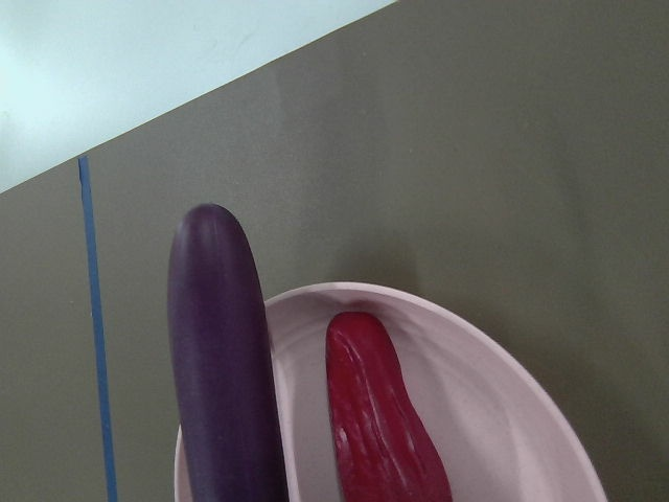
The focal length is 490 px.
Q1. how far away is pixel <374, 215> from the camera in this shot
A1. 23.6 centimetres

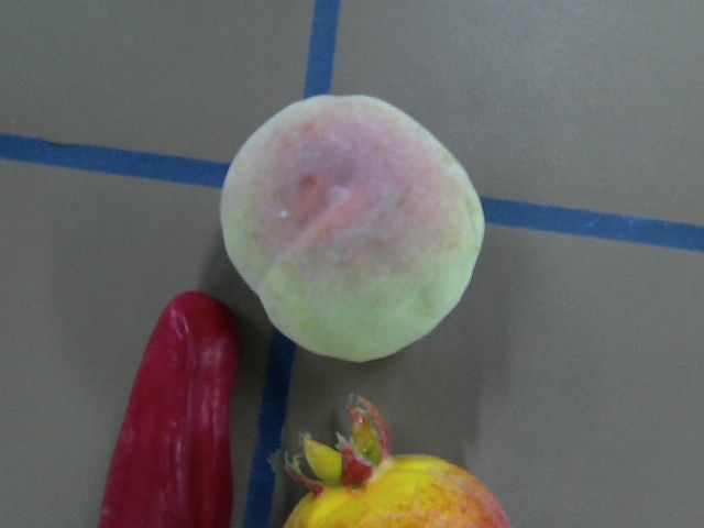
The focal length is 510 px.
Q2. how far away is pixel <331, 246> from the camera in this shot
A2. 12.5 centimetres

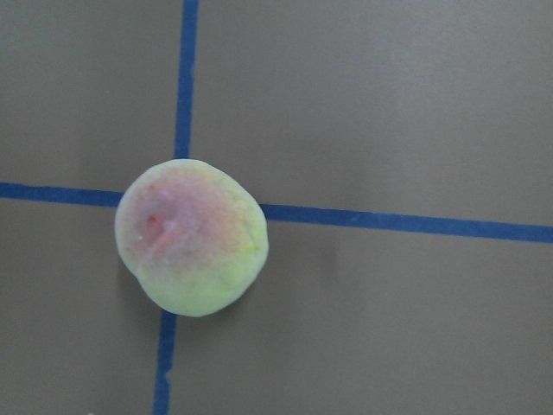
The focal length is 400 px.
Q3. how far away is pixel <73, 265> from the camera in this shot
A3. 25.0 centimetres

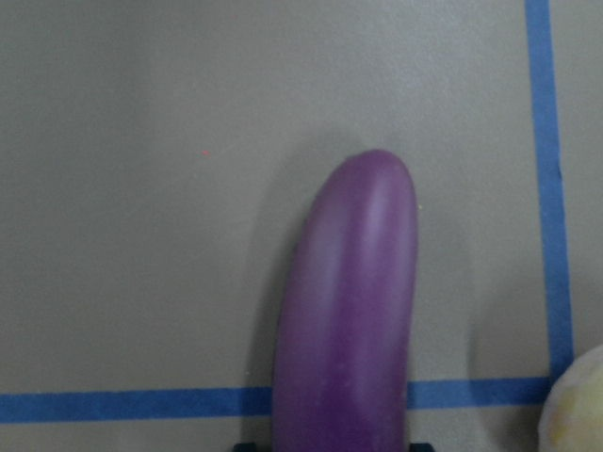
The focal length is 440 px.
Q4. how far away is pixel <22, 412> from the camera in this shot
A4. 14.8 centimetres

